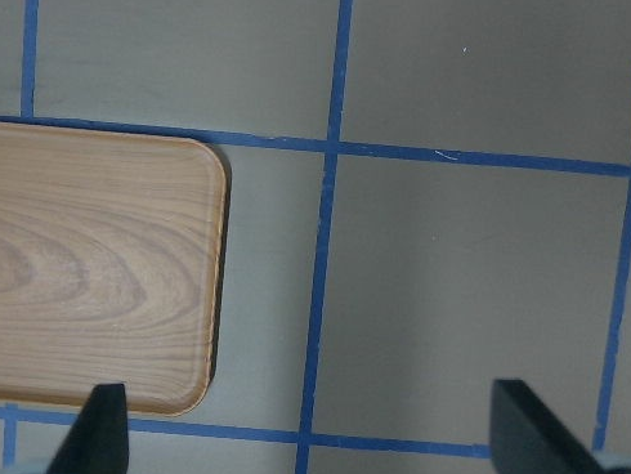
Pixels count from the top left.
side offset from the jaws to the wooden tray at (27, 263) - 20 cm left
the wooden tray distance along gripper axis - 32 cm
